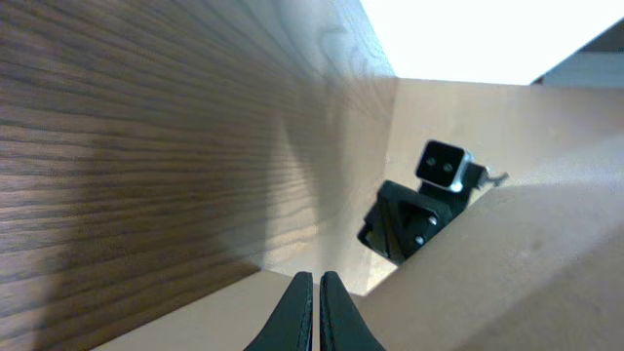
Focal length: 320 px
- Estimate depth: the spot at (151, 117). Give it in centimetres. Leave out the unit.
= 15.8
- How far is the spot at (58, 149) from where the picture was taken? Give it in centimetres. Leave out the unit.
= 12.0
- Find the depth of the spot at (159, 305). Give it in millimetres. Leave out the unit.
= 184
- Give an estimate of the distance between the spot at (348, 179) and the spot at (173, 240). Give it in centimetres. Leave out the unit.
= 42.3
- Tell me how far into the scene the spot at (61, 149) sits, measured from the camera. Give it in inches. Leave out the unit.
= 4.8
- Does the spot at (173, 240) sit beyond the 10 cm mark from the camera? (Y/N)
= Y.
